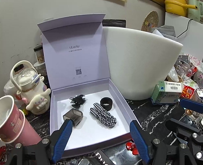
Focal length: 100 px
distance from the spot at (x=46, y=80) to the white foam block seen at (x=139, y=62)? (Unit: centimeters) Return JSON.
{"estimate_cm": 38.2}
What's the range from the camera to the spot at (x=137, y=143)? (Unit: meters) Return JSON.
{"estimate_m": 0.081}
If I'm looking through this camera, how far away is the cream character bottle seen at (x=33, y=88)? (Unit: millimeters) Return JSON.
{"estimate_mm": 250}
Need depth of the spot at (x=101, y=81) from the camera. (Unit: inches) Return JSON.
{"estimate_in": 14.8}
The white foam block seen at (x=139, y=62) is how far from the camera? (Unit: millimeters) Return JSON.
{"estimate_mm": 291}
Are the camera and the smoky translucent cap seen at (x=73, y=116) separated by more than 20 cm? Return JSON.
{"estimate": true}
